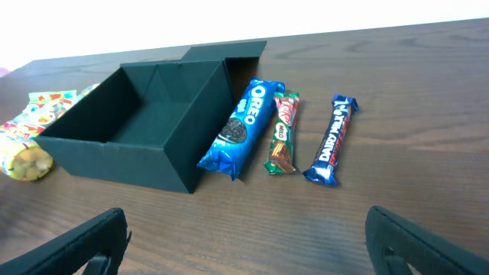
How big is the gap between the gripper tips and the Oreo pack at column 225, row 157?
1. 18.0 cm
2. 9.2 cm
3. 35.0 cm
4. 4.7 cm
1.
